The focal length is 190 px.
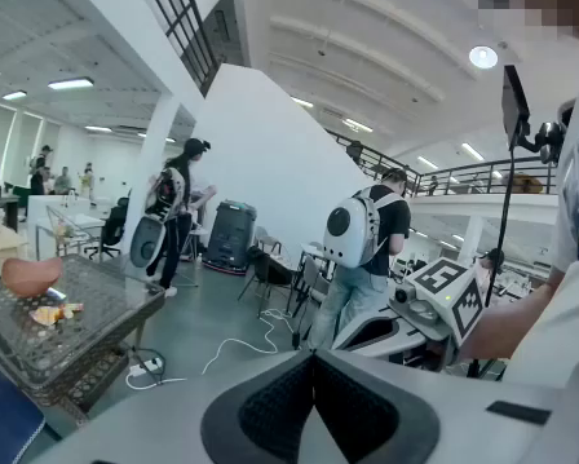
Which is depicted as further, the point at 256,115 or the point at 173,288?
the point at 256,115

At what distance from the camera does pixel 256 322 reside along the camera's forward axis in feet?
6.119

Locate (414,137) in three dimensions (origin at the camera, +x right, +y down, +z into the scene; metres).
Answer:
(3.912, -3.154, 5.324)

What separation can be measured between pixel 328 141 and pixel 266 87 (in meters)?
1.617

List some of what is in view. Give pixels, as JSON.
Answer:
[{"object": "table", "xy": [87, 322]}, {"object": "bowl", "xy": [31, 274]}, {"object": "packets", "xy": [53, 310]}]

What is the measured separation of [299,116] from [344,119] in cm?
304.5

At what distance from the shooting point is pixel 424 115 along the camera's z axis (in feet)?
15.911

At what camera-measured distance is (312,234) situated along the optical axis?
11.906 ft

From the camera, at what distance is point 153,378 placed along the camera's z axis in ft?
2.672

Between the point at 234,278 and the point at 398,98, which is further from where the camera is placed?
the point at 398,98

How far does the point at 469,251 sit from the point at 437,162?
12.569 feet

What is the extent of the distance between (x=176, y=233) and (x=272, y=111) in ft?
9.682

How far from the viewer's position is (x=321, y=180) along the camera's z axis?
3598 mm

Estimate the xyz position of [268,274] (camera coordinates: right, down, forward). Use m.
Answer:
(-0.225, 0.440, 1.991)

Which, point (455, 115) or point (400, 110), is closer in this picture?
point (455, 115)

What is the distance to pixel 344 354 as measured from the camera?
3.43 inches

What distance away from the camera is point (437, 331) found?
0.156 metres

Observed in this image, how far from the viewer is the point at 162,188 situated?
1.588 m
